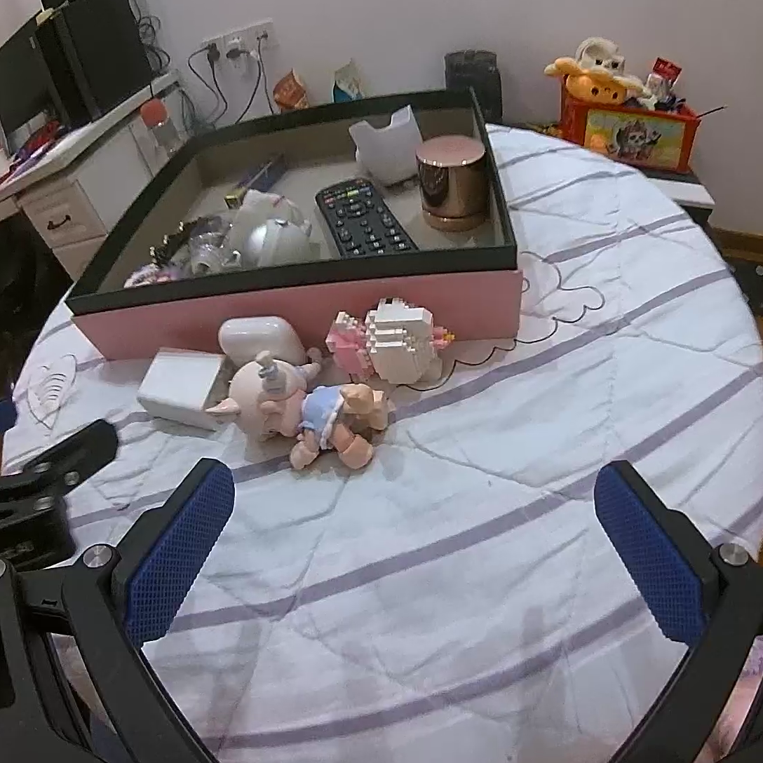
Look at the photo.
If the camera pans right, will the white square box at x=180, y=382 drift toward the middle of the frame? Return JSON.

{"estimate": "no"}

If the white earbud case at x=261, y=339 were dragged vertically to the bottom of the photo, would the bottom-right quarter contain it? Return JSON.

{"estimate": "no"}

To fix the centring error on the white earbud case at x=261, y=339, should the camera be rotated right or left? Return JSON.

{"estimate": "left"}

